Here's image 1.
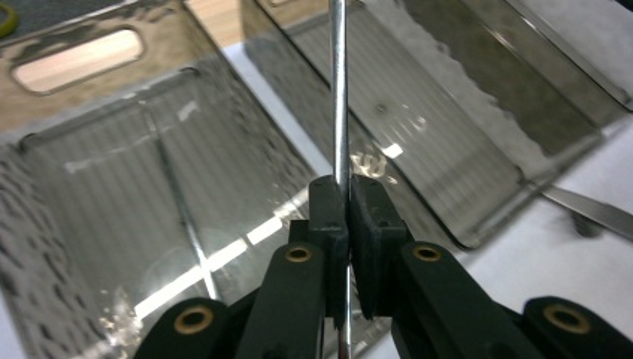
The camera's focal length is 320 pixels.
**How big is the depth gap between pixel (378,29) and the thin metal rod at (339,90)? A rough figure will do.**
25 cm farther.

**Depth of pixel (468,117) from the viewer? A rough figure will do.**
Estimated at 31 cm.

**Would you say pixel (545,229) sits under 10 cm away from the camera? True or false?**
False.

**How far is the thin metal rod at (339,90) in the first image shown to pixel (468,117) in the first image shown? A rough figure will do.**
26 cm

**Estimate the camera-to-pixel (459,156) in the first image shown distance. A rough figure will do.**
30 cm.

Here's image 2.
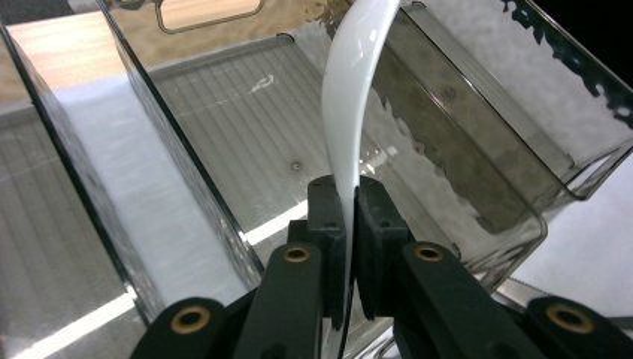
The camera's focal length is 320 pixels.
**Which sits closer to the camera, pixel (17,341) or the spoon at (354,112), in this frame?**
I'd say the spoon at (354,112).

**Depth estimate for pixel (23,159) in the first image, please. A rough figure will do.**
Roughly 24 cm from the viewpoint.

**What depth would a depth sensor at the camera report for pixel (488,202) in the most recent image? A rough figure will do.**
It's 21 cm away.

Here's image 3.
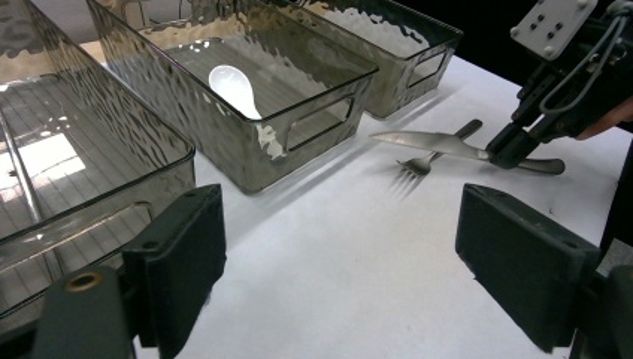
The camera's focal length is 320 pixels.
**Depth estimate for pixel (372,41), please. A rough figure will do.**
The depth is 50 cm.

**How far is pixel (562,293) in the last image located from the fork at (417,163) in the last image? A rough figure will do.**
That's roughly 27 cm.

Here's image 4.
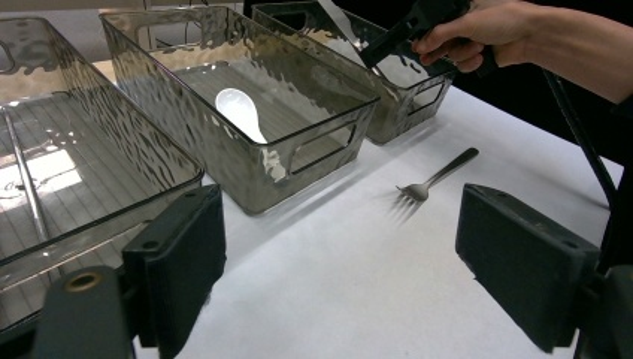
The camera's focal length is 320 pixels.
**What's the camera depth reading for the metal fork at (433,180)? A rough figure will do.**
36 cm from the camera.

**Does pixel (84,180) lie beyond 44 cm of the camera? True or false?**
False.

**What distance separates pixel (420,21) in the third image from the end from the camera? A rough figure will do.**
Roughly 38 cm.

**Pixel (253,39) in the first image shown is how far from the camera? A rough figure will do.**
Approximately 28 cm.

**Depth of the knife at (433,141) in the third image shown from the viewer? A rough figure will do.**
Roughly 33 cm.

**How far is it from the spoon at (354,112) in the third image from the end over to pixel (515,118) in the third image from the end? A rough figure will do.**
Approximately 32 cm.

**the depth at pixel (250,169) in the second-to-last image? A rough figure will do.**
I'd say 24 cm.

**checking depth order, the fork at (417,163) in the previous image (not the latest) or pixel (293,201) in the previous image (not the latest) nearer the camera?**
I'd say pixel (293,201) in the previous image (not the latest).

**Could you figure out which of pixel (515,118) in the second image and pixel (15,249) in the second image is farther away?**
The more distant is pixel (515,118) in the second image.

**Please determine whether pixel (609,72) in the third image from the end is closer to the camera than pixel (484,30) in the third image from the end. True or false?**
True.

